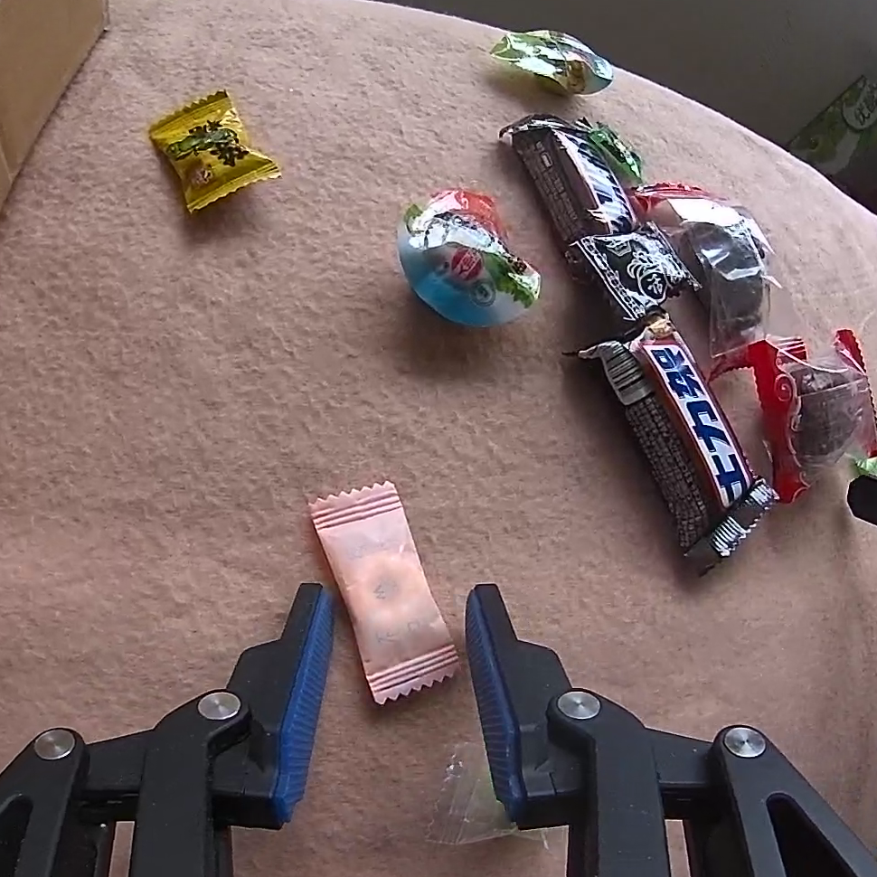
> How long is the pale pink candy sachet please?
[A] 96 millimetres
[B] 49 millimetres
B
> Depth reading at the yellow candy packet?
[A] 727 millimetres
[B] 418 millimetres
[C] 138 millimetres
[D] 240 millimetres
C
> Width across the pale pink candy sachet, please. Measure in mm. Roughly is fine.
20 millimetres
